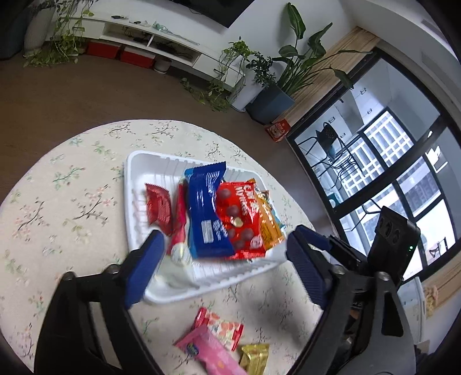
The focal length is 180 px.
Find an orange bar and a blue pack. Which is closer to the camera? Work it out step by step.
Orange bar: at (269, 225), depth ≈ 28.7 cm
Blue pack: at (206, 208), depth ≈ 23.0 cm
Depths: 23.0 < 28.7
Answer: blue pack
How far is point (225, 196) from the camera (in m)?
0.25
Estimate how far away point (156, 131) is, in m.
0.33
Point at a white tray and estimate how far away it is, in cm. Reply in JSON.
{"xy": [135, 161], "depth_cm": 23.9}
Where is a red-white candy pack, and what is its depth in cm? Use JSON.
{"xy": [222, 326], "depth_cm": 18.7}
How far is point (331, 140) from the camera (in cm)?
269.0
